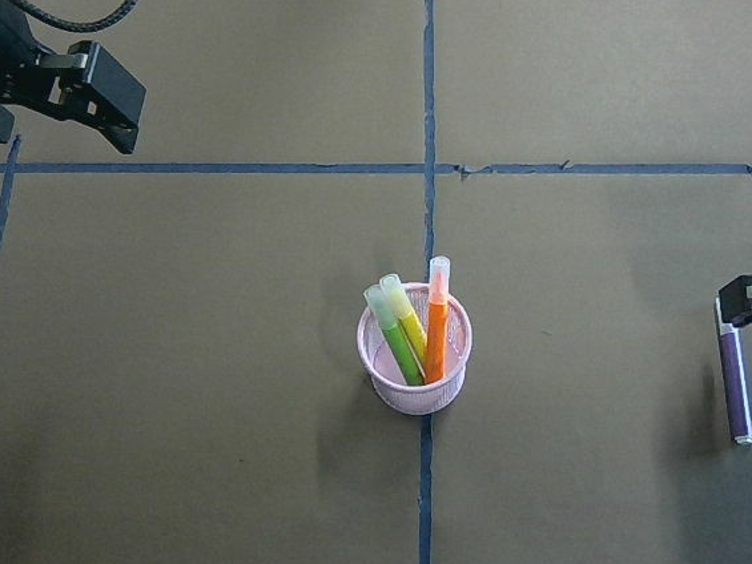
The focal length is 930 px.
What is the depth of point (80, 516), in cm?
78.3
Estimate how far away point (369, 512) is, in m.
0.78
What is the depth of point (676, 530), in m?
0.78
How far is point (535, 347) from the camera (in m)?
0.83
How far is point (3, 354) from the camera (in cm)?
82.7
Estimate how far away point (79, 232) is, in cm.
87.0
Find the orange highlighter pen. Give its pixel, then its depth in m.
(437, 295), 0.741 m
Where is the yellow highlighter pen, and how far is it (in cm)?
(402, 303), 75.0 cm
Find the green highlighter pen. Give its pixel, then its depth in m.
(377, 301), 0.735 m
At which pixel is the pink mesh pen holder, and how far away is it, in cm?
(441, 398), 80.3 cm
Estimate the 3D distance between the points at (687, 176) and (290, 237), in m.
0.38
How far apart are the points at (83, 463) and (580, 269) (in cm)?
47.0
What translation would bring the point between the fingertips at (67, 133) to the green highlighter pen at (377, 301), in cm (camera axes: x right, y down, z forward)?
20.4, 11.7, 9.8
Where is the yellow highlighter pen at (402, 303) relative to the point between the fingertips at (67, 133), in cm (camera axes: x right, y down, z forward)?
22.4, 11.9, 11.3
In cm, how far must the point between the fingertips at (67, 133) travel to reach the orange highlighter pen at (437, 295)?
29.5
